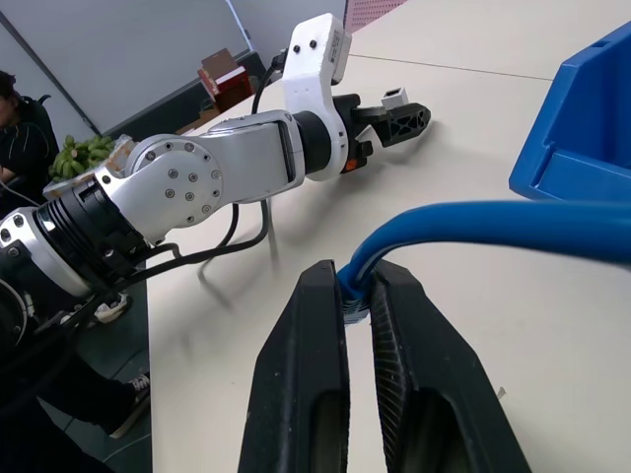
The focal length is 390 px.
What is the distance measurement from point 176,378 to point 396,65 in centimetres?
42.7

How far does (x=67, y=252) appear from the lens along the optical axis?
8.59 inches

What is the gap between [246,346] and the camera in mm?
243

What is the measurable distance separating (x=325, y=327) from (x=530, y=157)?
15.8 centimetres

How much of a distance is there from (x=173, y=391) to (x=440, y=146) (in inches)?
10.37

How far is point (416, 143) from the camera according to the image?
12.88 inches

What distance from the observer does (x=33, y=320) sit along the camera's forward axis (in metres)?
0.219

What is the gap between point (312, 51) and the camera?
279mm

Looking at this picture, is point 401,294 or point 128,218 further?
point 128,218

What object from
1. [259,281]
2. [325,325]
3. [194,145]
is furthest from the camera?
[259,281]

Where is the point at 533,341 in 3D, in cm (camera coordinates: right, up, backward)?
(9.8, -4.5, -17.0)

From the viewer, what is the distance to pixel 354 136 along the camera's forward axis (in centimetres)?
30.3

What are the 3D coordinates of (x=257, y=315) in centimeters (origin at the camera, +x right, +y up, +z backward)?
(-3.7, -5.0, -25.9)

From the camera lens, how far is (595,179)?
159mm

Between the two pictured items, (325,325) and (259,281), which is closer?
(325,325)

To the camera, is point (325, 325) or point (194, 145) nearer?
point (325, 325)

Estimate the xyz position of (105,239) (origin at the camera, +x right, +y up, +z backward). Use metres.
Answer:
(-0.122, 0.000, -0.225)

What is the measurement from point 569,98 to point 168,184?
21.0 cm

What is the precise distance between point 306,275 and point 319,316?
0.015 meters

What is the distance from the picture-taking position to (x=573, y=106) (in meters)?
0.172

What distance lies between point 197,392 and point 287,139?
172mm

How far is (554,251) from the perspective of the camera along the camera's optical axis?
0.047m

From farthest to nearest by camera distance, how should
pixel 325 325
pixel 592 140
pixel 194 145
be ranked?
pixel 194 145 → pixel 592 140 → pixel 325 325
